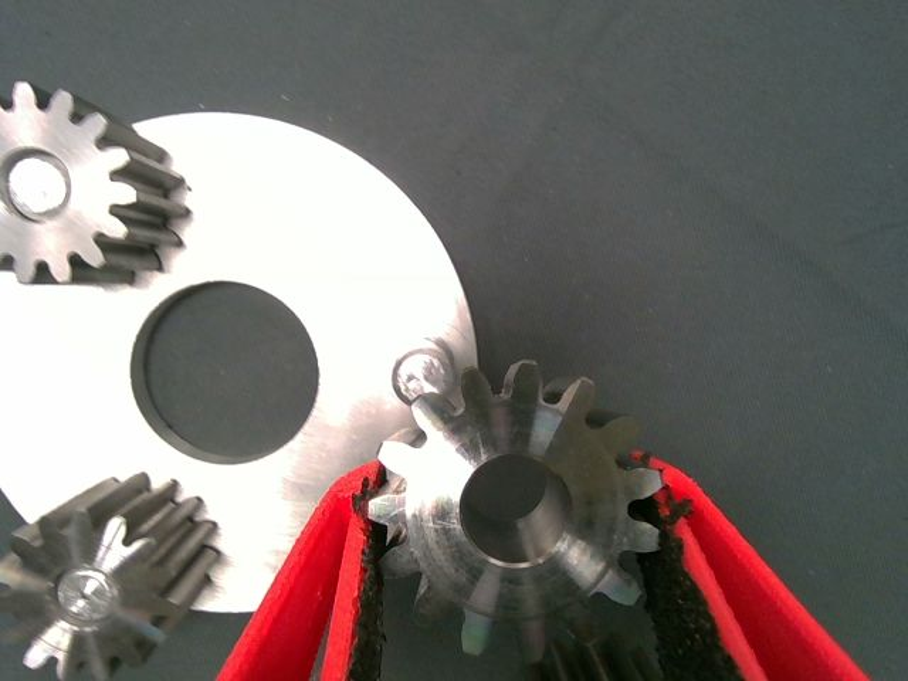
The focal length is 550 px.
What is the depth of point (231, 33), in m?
0.147
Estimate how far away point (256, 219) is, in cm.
14.4
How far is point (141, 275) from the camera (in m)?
0.143
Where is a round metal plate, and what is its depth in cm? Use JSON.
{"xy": [298, 220], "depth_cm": 14.4}
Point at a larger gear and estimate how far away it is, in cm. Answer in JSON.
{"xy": [505, 510], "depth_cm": 8.9}
